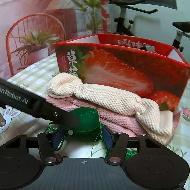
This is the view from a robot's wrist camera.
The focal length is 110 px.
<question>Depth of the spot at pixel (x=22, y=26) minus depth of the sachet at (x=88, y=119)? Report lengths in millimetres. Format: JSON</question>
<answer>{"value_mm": 304}</answer>
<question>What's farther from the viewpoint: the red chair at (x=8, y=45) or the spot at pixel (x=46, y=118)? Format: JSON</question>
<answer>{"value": "red chair at (x=8, y=45)"}</answer>
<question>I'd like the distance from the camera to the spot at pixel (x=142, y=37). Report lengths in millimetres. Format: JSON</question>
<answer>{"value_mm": 1089}</answer>
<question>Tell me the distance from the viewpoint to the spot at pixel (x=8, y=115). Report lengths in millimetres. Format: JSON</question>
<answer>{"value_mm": 223}</answer>
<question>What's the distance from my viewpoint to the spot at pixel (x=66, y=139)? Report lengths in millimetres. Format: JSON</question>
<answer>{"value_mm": 176}</answer>
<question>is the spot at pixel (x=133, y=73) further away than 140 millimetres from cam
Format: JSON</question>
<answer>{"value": true}</answer>
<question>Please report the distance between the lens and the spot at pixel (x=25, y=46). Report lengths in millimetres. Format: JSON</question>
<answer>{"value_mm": 512}</answer>
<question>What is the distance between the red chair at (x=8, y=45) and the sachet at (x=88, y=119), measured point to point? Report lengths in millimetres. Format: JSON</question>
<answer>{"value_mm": 646}</answer>
